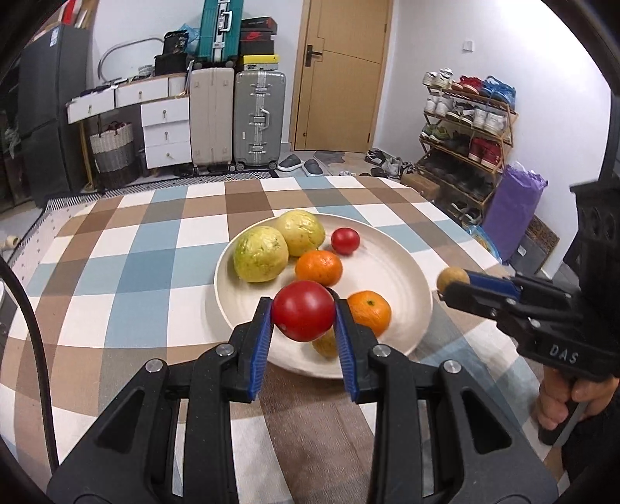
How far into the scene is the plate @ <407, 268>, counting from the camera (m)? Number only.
0.235
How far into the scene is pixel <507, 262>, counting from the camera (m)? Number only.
1.038
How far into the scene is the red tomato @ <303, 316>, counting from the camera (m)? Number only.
0.104
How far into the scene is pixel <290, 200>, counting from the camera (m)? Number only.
0.367
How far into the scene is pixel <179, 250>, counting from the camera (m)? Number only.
0.248
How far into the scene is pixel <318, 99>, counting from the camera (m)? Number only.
1.938
